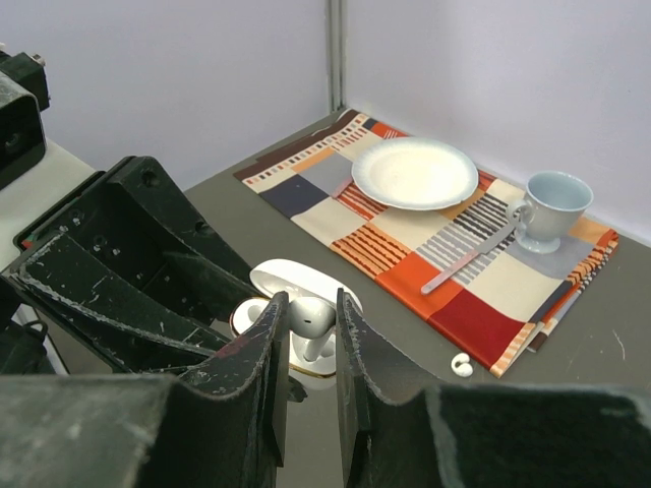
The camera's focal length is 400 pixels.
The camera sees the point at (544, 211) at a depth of 526 mm.
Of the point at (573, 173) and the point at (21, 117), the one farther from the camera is the point at (573, 173).
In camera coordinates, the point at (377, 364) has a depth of 84 mm.
